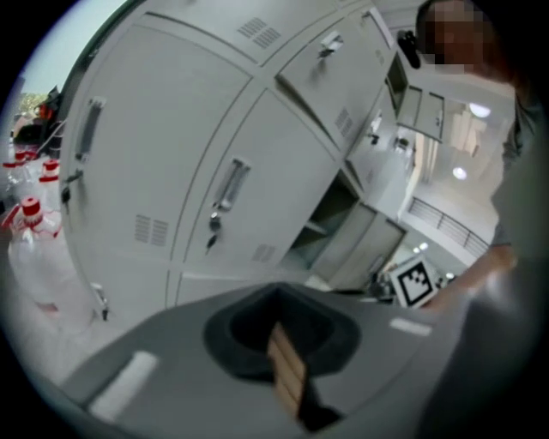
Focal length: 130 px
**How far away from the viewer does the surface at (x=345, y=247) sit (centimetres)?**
54.4

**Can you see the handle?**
Yep.

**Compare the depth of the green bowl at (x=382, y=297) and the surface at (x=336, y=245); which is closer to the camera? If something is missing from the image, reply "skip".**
skip

